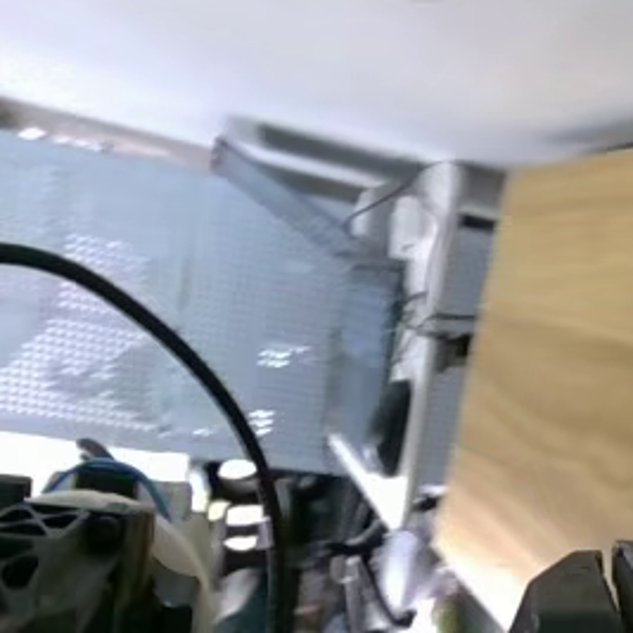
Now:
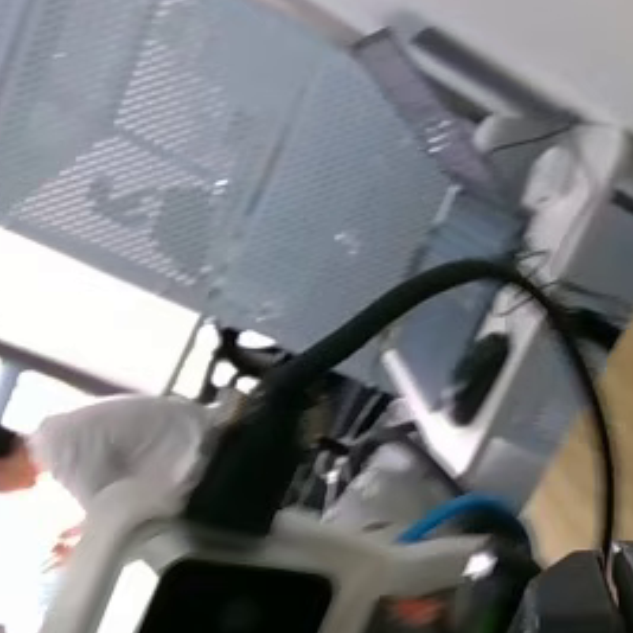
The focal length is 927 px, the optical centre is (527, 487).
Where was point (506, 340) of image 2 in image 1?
[406, 384]
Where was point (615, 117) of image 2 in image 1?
[442, 152]
